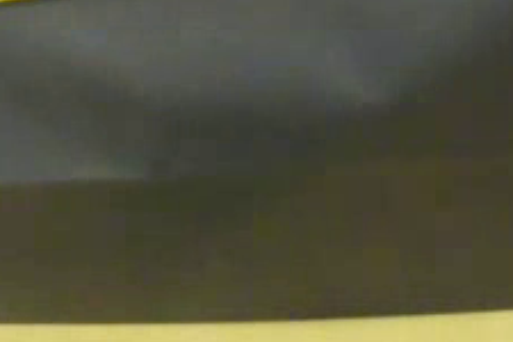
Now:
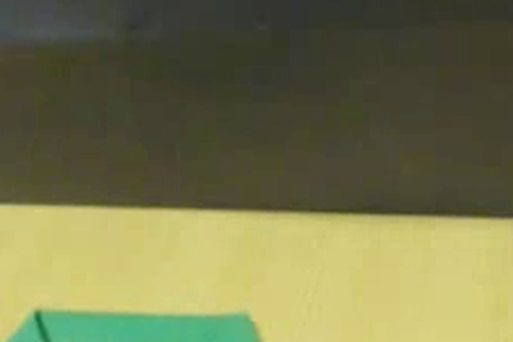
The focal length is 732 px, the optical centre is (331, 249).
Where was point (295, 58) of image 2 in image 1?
[268, 192]
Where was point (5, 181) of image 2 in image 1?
[19, 299]
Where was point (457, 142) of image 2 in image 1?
[381, 252]
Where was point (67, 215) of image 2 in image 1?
[70, 328]
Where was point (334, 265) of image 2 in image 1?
out of view
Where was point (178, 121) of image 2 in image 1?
[176, 244]
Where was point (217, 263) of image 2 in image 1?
out of view
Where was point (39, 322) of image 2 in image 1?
out of view
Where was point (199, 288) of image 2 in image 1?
out of view
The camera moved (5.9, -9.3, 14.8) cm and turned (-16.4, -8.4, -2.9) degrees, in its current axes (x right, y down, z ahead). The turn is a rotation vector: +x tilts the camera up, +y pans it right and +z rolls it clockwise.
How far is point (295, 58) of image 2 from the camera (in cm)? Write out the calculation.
Same point in image 1: (268, 192)
Lens distortion: too large to triangulate
Estimated depth: about 39.0 cm
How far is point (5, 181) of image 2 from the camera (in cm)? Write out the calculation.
Same point in image 1: (19, 299)
Lens distortion: too large to triangulate
Estimated depth: about 54.3 cm
